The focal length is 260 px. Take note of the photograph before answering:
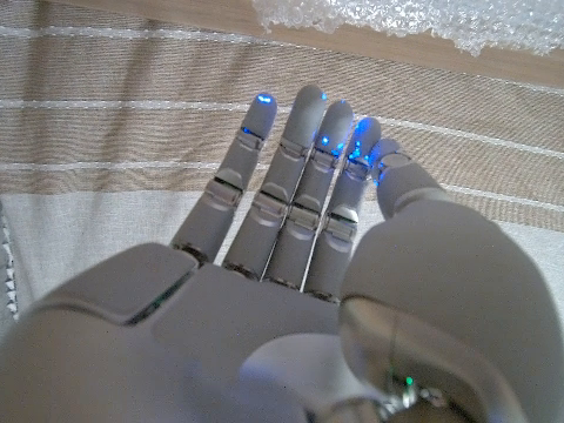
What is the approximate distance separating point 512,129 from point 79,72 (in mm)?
859

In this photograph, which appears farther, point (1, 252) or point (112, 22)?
point (1, 252)

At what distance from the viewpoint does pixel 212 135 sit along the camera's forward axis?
0.55m

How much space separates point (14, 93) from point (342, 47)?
593 millimetres

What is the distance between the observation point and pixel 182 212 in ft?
1.97

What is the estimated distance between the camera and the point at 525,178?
561mm

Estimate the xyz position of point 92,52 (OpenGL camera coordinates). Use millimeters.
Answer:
(-332, 258, -496)

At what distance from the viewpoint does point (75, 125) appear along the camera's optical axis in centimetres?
53.7

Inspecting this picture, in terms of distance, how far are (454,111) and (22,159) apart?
2.852ft

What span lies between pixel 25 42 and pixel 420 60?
2.240 ft

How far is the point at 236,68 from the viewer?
503 mm

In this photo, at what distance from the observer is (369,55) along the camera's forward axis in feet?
1.54

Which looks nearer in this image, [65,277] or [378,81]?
[378,81]

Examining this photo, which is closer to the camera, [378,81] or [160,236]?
[378,81]

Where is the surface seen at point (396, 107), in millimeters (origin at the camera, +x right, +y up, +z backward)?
(234, 195, -520)

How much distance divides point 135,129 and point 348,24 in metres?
0.43

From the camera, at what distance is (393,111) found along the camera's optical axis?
523 mm

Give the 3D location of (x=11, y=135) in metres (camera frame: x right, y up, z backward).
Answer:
(-0.512, 0.132, -0.542)

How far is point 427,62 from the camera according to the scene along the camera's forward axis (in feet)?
1.50

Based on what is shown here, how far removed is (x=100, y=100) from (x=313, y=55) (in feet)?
1.33

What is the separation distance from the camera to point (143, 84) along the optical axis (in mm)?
513
